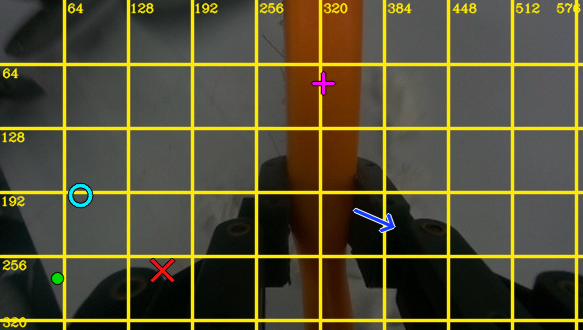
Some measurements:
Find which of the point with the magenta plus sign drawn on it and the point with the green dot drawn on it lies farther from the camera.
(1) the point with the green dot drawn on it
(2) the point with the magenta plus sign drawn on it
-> 1
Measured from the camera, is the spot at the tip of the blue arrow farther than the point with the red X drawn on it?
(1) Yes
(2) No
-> 2
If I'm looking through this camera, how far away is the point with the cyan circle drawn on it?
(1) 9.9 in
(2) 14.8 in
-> 1
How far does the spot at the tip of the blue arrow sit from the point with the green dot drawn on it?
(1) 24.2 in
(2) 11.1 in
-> 2
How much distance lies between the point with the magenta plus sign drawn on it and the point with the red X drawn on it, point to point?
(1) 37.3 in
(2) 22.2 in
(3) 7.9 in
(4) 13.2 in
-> 3
